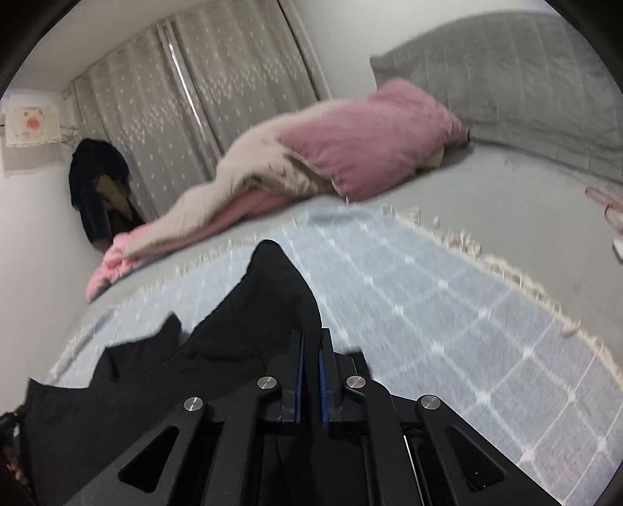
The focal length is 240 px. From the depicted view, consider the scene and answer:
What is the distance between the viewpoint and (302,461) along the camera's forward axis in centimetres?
12.9

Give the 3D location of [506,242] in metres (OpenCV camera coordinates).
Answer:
(0.309, -0.048, 0.287)

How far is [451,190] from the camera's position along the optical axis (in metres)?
0.503

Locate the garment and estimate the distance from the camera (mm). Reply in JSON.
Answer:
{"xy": [194, 369], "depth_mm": 228}

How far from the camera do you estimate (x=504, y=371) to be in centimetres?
15.3

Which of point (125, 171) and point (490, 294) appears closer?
point (490, 294)

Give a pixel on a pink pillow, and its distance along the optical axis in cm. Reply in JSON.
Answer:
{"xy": [370, 147], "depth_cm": 58.5}

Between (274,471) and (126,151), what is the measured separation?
8.775 ft

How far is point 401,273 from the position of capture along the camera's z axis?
318 mm

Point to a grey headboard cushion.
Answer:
(526, 78)

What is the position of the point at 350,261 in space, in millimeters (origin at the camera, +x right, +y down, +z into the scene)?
(61, -18, 385)

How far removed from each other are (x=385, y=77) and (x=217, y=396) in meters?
1.754

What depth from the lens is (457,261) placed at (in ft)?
0.970

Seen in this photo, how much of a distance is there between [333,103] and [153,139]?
1.841 metres

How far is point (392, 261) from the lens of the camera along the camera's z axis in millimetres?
348

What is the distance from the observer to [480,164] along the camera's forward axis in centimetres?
61.8

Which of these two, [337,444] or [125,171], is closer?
[337,444]

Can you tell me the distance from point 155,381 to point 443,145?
0.947m

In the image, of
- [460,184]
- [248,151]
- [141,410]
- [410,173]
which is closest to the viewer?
[141,410]

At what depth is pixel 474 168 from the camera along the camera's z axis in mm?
601
